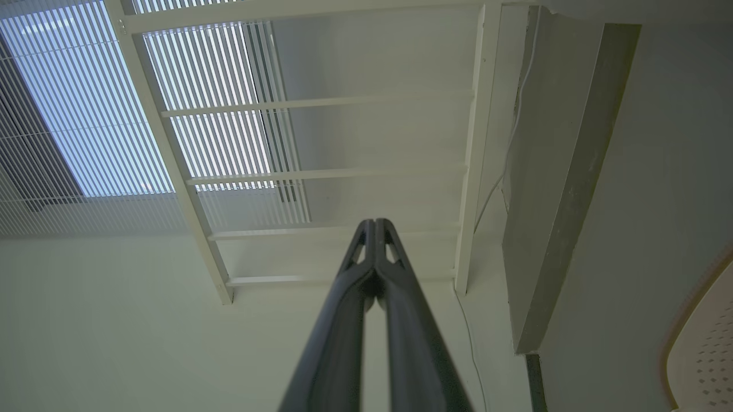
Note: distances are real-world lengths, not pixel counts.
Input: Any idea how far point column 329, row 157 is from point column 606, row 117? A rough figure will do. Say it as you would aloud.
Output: seventy-six centimetres
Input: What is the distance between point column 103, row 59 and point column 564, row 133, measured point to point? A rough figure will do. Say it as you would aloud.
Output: one hundred thirty-four centimetres
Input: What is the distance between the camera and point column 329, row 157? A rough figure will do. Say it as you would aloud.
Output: ninety-nine centimetres
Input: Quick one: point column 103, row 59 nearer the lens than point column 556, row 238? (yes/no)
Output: no
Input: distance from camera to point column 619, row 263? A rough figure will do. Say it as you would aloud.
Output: fifty-five centimetres
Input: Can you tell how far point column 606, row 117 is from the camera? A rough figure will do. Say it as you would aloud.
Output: fifty-four centimetres
